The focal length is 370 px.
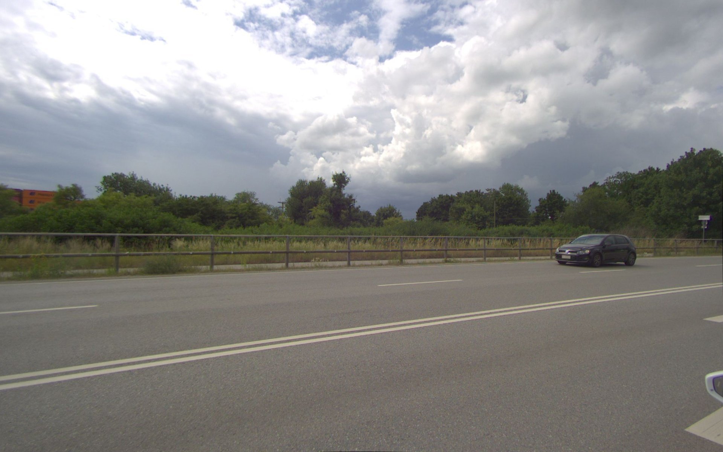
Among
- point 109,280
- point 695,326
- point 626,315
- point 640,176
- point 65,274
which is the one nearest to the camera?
point 695,326

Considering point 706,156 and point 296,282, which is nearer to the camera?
point 296,282

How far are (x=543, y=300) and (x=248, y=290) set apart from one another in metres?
6.32

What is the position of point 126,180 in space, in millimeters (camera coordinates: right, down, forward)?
(-27710, -5359, 43171)

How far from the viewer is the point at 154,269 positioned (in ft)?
36.6

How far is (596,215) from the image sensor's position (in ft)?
129

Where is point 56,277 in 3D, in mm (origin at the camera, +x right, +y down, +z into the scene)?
(-7816, 1199, 9422)

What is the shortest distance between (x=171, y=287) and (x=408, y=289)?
5437 mm

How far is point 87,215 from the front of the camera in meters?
17.0

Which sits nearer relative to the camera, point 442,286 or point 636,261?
point 442,286

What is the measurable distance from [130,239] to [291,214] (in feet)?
137

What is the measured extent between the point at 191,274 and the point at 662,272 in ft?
52.3

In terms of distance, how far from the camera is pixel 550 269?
45.2 ft

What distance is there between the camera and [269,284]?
9093mm

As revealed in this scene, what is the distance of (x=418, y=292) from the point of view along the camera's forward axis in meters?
8.54

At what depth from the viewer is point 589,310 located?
6.86m

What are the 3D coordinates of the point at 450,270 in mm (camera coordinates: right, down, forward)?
(2982, 1386, 12876)

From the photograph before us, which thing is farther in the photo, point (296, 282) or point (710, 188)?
point (710, 188)

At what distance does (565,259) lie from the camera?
1809 cm

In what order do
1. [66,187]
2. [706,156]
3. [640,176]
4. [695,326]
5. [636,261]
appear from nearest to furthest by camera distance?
[695,326] → [636,261] → [66,187] → [706,156] → [640,176]

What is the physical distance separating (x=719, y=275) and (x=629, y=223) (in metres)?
28.9

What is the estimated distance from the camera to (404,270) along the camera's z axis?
12.8m

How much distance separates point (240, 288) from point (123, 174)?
44.1m
